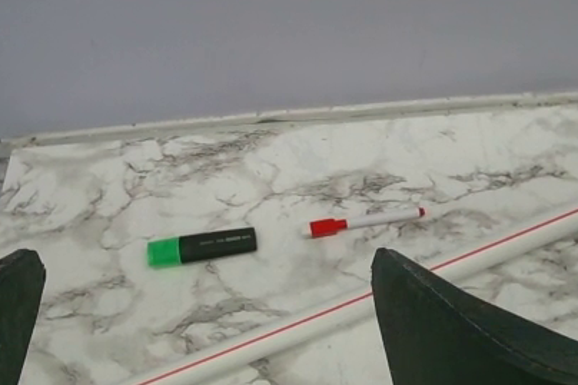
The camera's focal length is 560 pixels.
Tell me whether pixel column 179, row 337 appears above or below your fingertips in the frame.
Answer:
below
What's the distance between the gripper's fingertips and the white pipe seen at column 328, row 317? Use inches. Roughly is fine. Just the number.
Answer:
14
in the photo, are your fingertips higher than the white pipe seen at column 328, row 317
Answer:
yes
